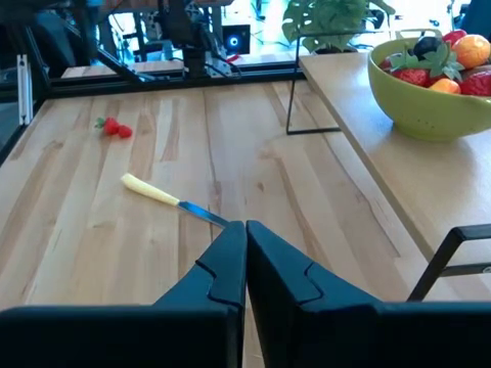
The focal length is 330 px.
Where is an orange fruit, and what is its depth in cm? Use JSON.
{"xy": [472, 47], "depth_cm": 28.9}
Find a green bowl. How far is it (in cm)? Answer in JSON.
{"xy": [433, 116], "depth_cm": 28.8}
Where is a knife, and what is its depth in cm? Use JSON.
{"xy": [137, 185], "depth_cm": 51.3}
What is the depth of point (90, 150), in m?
0.608
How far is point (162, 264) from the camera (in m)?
0.415
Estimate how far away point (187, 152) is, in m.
0.591
